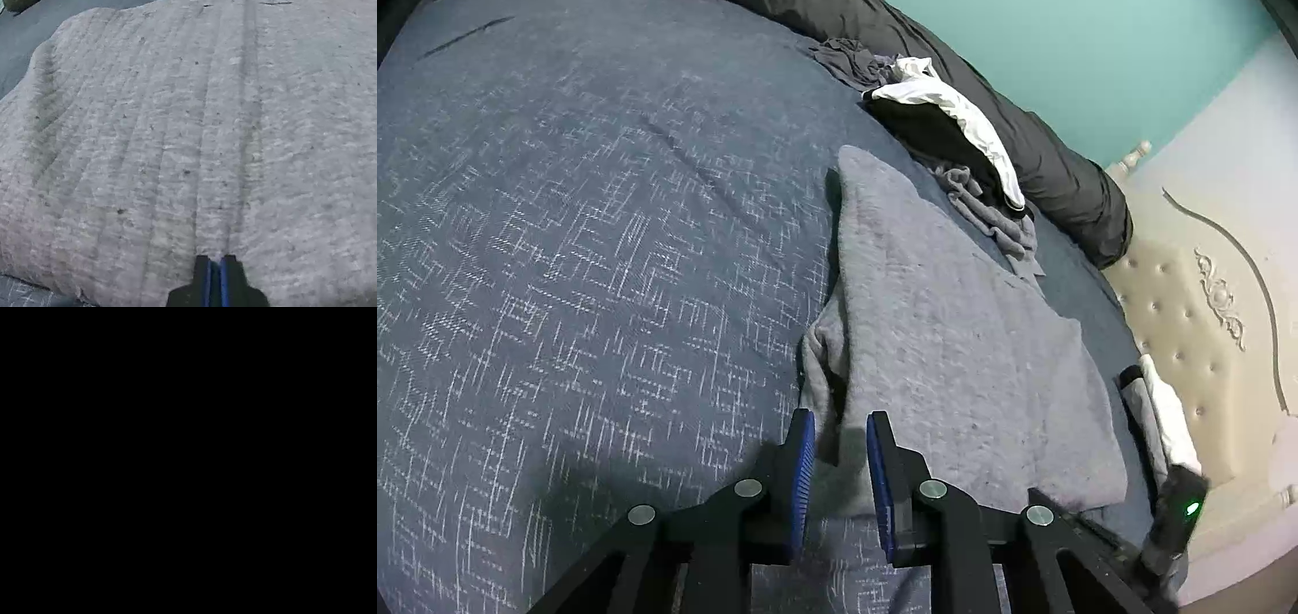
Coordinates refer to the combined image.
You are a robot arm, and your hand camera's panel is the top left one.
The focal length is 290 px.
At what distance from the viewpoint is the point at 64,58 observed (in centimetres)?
24.1

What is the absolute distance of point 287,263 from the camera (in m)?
0.093

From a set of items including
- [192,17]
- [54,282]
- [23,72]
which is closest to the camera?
[54,282]

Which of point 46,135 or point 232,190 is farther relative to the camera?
point 46,135

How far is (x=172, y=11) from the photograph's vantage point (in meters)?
0.265

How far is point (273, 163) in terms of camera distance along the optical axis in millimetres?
121

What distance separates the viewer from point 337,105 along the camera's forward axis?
13.6 centimetres

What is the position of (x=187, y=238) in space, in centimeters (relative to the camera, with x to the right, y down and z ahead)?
(-0.1, 3.3, 10.8)

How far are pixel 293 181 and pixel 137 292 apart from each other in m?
0.079

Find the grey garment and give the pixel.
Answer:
[239, 134]

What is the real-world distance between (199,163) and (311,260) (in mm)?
63

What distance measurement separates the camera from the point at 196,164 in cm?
12.8

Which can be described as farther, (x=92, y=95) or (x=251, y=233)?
(x=92, y=95)

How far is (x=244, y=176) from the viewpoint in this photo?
12.0cm

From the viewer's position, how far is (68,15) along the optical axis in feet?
1.526

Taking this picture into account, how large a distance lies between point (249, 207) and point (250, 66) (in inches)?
3.97

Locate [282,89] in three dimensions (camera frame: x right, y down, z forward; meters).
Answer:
(0.052, -0.037, 0.153)
